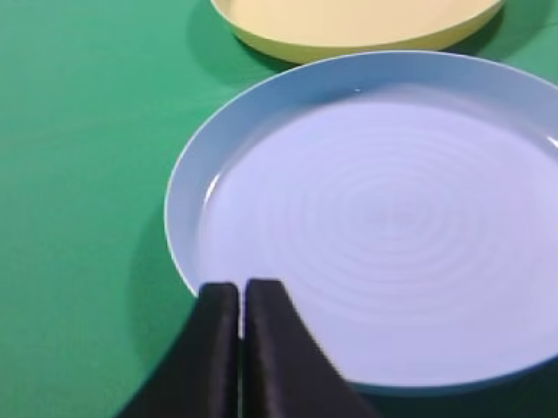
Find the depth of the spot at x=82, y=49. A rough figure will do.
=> About 46 cm
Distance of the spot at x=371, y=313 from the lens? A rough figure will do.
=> About 29 cm
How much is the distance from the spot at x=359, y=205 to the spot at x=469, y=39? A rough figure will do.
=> About 15 cm
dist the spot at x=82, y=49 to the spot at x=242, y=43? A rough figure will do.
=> About 11 cm
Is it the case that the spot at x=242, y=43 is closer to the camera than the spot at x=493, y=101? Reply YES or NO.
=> NO
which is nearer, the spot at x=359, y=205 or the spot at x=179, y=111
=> The spot at x=359, y=205
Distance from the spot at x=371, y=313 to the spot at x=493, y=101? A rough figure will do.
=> About 13 cm
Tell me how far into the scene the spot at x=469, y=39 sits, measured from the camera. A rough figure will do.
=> About 42 cm
